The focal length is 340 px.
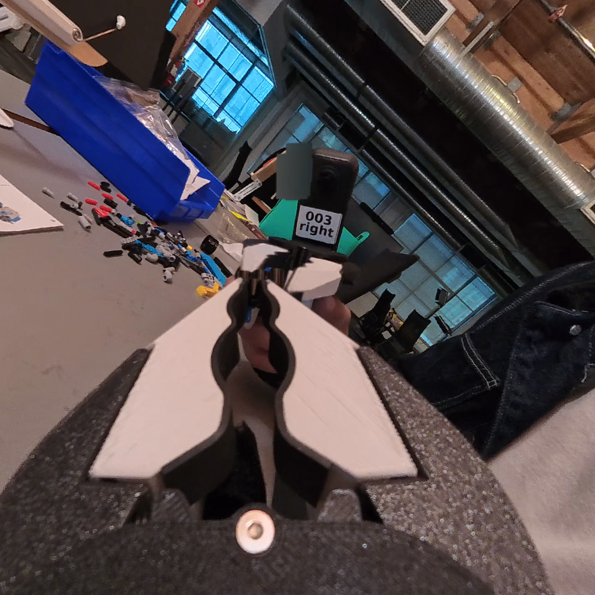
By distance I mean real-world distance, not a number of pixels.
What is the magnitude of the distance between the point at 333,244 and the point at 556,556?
0.267m

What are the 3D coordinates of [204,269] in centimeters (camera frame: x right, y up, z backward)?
(-15.1, 4.1, -51.7)

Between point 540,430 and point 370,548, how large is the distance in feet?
0.969

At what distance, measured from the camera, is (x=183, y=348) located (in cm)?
9.0

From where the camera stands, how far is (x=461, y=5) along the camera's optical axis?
3.736 m

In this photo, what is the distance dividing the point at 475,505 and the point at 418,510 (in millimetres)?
10

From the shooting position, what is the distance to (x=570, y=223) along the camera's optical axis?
12.082 ft

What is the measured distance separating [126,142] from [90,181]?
0.091m

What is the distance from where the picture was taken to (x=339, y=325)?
0.289m

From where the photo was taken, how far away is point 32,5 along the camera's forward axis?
304 millimetres

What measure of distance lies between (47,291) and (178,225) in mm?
400

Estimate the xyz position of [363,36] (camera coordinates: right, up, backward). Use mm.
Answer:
(809, 3438, -4792)

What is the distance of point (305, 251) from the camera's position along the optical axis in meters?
0.280

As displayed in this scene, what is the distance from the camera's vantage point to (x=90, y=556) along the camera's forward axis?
4.3 centimetres

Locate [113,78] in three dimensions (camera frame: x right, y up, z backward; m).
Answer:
(-0.321, 0.373, -0.564)

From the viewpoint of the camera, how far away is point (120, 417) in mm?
68

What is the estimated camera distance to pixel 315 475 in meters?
0.068
